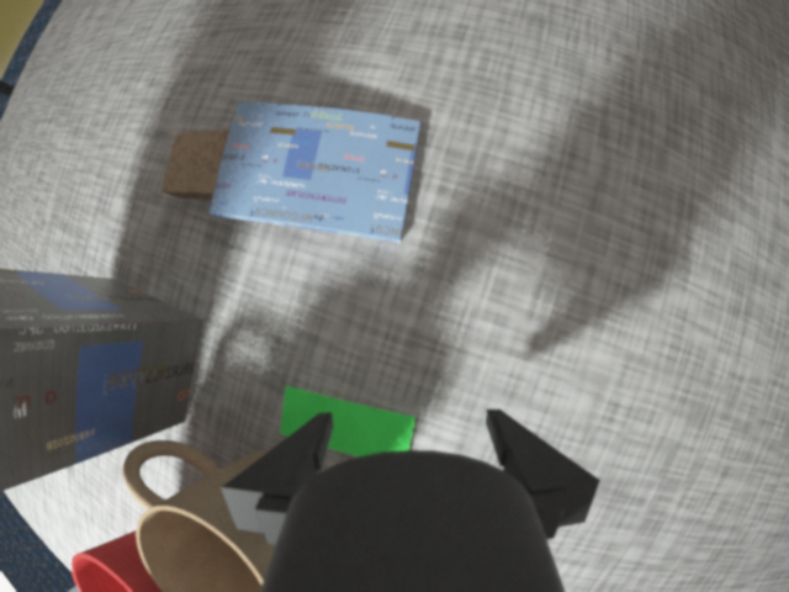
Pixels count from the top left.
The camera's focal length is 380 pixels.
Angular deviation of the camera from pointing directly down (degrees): 9°
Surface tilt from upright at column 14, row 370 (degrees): 0°
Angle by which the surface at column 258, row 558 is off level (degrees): 89°
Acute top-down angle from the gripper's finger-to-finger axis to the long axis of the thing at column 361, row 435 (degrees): 12°
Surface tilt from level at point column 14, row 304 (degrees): 90°
